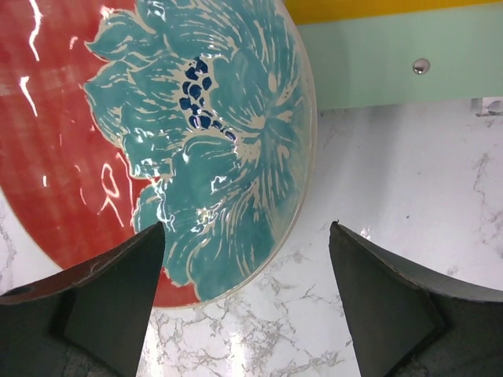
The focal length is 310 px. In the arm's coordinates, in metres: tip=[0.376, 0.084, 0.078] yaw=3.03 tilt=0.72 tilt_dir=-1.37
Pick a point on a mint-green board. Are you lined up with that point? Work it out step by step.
Mint-green board: pixel (362, 58)
Spot straight below the gripper: (254, 221)
Offset right in the picture: about 0.053 m
Offset up in the picture: about 0.086 m
Picture right, in the arm's axes = (cos(yaw), sin(yaw)) = (cos(3.03), sin(3.03)) = (-0.994, 0.111)
Picture up, in the arm's axes = (-sin(yaw), cos(yaw)) = (-0.111, -0.994)
Move = offset right * picture right + offset up * picture up = 0.053 * (-0.994, 0.111) + 0.086 * (-0.111, -0.994) = (-0.062, -0.080) m
New position = tip + move = (0.376, 0.084) + (-0.062, -0.080) = (0.314, 0.004) m
Distance to move = sqrt((-0.062)^2 + (-0.080)^2) = 0.101 m
Lined up (within 0.02 m)? 0.101 >= 0.02, so no
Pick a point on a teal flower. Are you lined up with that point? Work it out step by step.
Teal flower: pixel (200, 94)
Spot straight below the gripper: (254, 221)
Offset right in the picture: about -0.033 m
Offset up in the picture: about 0.068 m
Picture right, in the arm's axes = (cos(yaw), sin(yaw)) = (cos(3.03), sin(3.03)) = (-0.994, 0.111)
Picture up, in the arm's axes = (-sin(yaw), cos(yaw)) = (-0.111, -0.994)
Move = offset right * picture right + offset up * picture up = -0.033 * (-0.994, 0.111) + 0.068 * (-0.111, -0.994) = (0.025, -0.071) m
New position = tip + move = (0.376, 0.084) + (0.025, -0.071) = (0.401, 0.013) m
Distance to move = sqrt(0.025^2 + (-0.071)^2) = 0.075 m
Lined up (within 0.02 m)? 0.075 >= 0.02, so no
